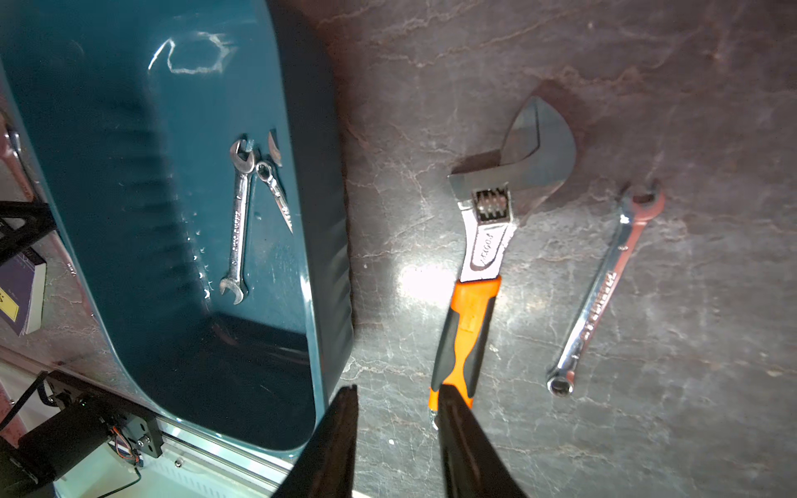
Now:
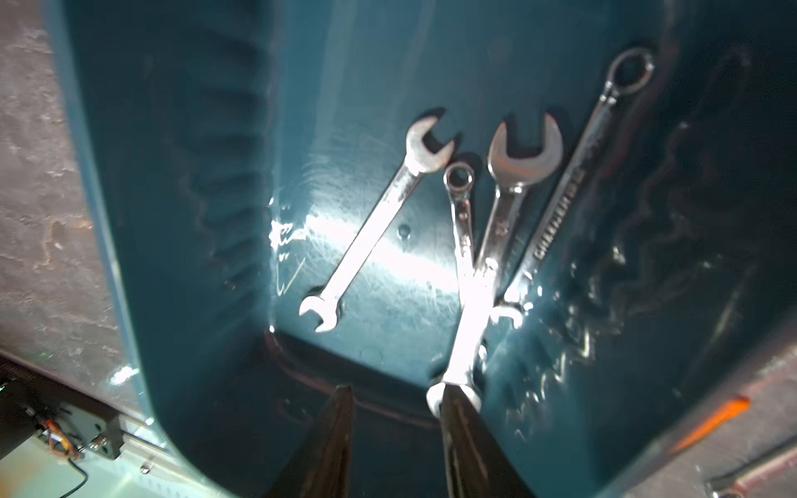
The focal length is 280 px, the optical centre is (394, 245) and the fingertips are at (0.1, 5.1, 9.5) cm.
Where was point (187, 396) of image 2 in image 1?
[149, 363]
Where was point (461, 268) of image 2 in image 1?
[293, 231]
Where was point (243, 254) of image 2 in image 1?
[173, 256]
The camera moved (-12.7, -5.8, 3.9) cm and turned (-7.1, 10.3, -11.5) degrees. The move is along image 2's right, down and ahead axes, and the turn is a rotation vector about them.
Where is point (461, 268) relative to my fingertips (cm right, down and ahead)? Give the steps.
Same point in image 1: (293, 231)
Lens distortion: small
Corrected for the turn = (293, 231) rotated by (7.1, -10.3, 11.5) degrees = (238, 166)
Shift in x = 238 - 461 = -223 px
Pixels from centre = 238 - 394 = -156 px
Depth = (focal length * move right - pixels from centre * move ahead) / shift = (280 * (-12.7) - (-156) * 3.9) / (-223) = (-3556 - (-608.4)) / (-223) = -2947.6 / (-223) = 13.2 cm
Right of the camera = (x - centre x) * depth / focal length = (461 - 394) * 13.2 / 280 = 3.2 cm
Down from the camera = (y - centre y) * depth / focal length = (268 - 245) * 13.2 / 280 = 1.1 cm
Offset = (right, down, depth) - fingertips = (3.2, 1.1, 13.2) - (0.1, 5.1, 9.5) = (3.1, -4.0, 3.7) cm
Is that point where the fingertips would close? no
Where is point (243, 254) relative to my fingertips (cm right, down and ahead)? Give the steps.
Same point in image 1: (173, 256)
Lens distortion: small
Corrected for the turn = (173, 256) rotated by (7.1, -10.3, 11.5) degrees = (79, 161)
Shift in x = 79 - 243 = -164 px
Pixels from centre = 79 - 394 = -315 px
Depth = (focal length * move right - pixels from centre * move ahead) / shift = (280 * (-12.7) - (-315) * 3.9) / (-164) = (-3556 - (-1228.5)) / (-164) = -2327.5 / (-164) = 14.2 cm
Right of the camera = (x - centre x) * depth / focal length = (243 - 394) * 14.2 / 280 = -7.7 cm
Down from the camera = (y - centre y) * depth / focal length = (254 - 245) * 14.2 / 280 = 0.5 cm
Offset = (right, down, depth) - fingertips = (-7.7, 0.5, 14.2) - (0.1, 5.1, 9.5) = (-7.8, -4.6, 4.7) cm
Is that point where the fingertips would close? no
